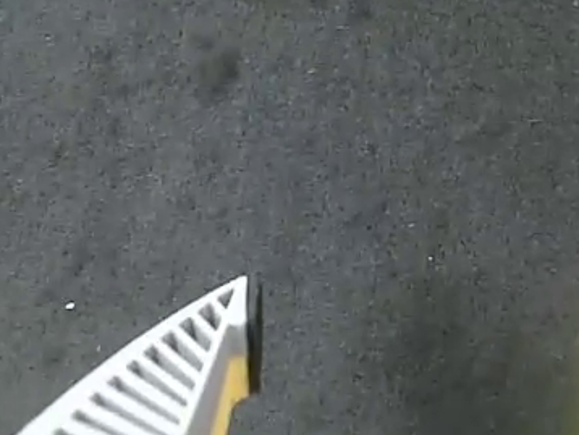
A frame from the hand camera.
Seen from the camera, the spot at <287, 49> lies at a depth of twenty centimetres.
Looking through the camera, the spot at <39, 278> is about nineteen centimetres away.
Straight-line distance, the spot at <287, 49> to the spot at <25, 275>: nine centimetres.
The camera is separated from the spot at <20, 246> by twenty centimetres.
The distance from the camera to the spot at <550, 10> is nineteen centimetres.
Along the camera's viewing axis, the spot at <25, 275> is nineteen centimetres out.
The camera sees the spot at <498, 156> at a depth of eighteen centimetres.
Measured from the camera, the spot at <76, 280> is nineteen centimetres away.
